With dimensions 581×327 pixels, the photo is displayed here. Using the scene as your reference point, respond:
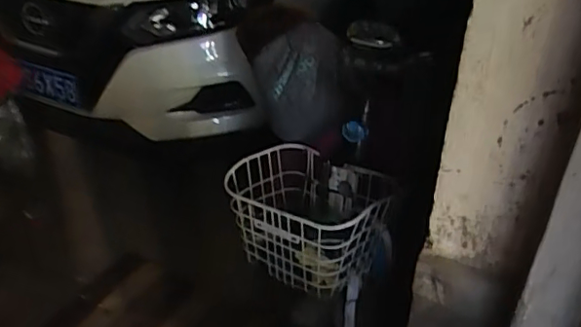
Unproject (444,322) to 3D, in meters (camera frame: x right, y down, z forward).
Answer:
(0.243, 0.252, 0.883)

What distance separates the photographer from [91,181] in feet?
7.668

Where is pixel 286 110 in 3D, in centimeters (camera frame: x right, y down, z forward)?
(-1.0, -12.3, 128.7)

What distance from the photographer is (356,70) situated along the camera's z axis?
3.945ft

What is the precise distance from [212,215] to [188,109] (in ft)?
1.546

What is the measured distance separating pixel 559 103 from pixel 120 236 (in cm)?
207.4

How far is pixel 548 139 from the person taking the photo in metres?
0.675

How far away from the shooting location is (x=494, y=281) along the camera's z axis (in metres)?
0.802

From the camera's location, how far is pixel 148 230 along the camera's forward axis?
237.4cm

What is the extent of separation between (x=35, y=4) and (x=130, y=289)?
1039 mm

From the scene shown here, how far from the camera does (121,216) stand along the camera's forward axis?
7.779ft

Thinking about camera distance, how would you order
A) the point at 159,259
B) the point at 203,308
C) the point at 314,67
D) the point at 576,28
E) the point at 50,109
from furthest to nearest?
1. the point at 159,259
2. the point at 50,109
3. the point at 203,308
4. the point at 314,67
5. the point at 576,28

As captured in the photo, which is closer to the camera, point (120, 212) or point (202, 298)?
point (202, 298)

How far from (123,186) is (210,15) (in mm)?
826

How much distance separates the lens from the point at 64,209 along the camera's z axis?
239.6cm

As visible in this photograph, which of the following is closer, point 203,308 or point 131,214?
point 203,308

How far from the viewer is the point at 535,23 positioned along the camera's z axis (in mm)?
626

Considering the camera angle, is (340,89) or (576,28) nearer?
(576,28)

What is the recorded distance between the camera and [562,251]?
647mm

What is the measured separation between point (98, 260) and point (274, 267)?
3.850ft

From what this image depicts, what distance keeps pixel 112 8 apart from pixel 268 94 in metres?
0.867

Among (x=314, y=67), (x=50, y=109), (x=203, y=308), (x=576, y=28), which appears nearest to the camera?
(x=576, y=28)

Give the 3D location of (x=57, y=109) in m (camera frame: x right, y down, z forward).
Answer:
(-0.906, -0.210, 2.163)
